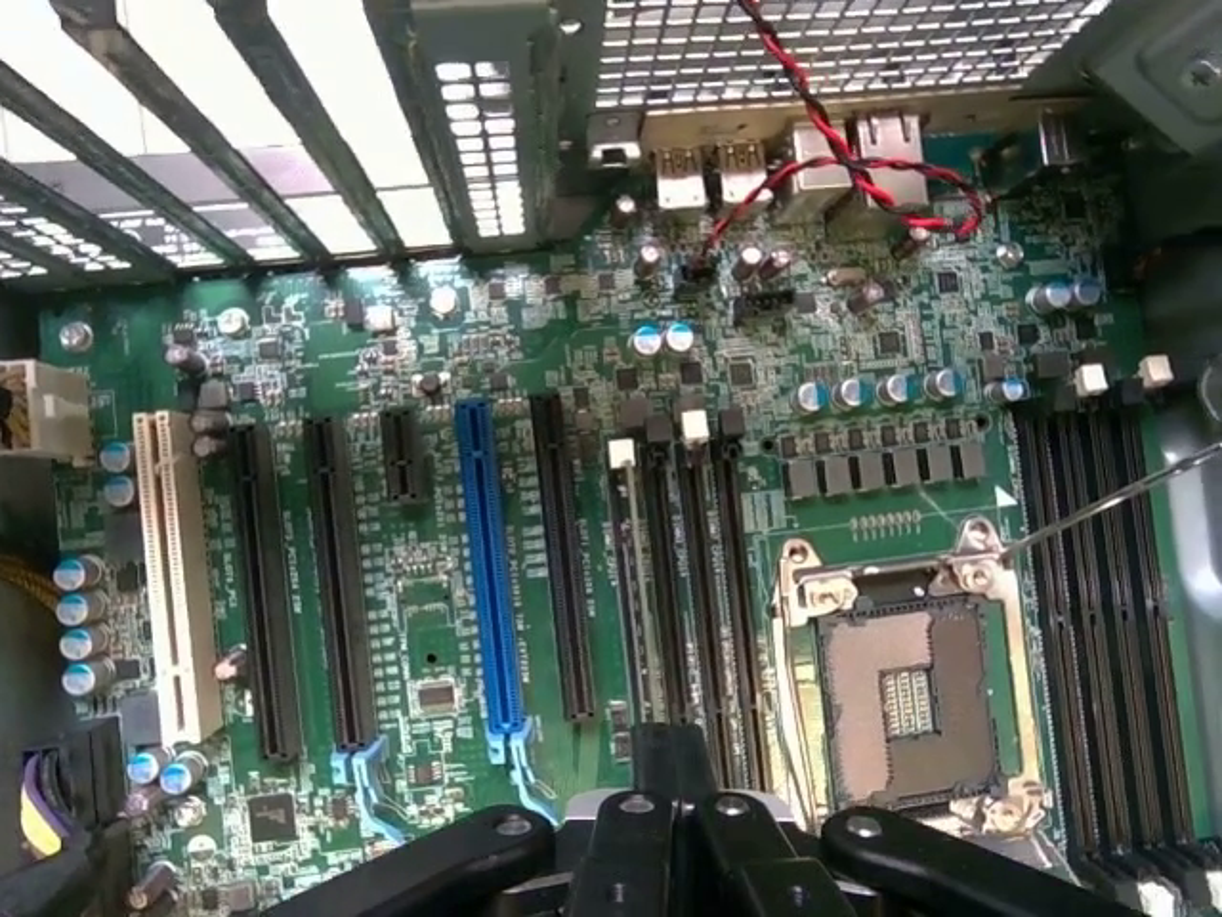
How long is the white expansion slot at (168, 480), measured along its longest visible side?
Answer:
About 8.6cm
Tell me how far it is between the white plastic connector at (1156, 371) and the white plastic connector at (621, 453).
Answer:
About 15.5cm
